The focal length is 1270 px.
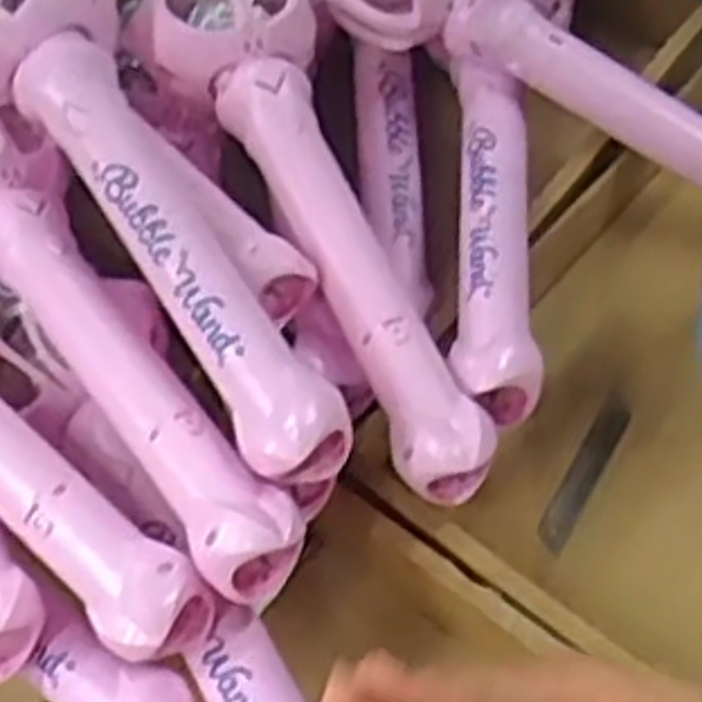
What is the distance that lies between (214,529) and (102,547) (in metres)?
0.057

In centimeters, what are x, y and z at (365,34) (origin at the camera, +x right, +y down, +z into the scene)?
(0.9, -18.7, 74.9)

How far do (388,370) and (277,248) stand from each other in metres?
0.082

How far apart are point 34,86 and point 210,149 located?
0.406 feet

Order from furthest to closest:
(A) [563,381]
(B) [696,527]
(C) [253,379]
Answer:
(A) [563,381] → (B) [696,527] → (C) [253,379]

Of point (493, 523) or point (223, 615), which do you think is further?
point (493, 523)

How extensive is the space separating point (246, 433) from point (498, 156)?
0.234 meters

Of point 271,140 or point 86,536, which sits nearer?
point 86,536

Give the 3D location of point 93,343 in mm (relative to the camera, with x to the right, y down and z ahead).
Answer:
(-124, -4, 636)

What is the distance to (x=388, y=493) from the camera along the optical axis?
25.44 inches

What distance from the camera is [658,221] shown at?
757 mm

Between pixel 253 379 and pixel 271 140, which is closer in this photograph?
pixel 253 379

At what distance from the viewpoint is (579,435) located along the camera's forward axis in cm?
69.9

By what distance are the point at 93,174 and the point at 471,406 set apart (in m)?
0.219

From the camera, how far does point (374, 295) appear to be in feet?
2.065

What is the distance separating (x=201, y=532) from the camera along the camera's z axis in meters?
0.563

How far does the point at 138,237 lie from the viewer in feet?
2.030

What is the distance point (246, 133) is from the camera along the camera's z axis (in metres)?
0.699

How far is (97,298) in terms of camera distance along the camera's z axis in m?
0.657

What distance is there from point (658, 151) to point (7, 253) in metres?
0.365

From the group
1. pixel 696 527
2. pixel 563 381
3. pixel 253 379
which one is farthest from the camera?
pixel 563 381

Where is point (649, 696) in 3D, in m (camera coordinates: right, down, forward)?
(0.059, 0.069, 0.250)

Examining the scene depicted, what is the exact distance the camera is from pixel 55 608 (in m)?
0.601
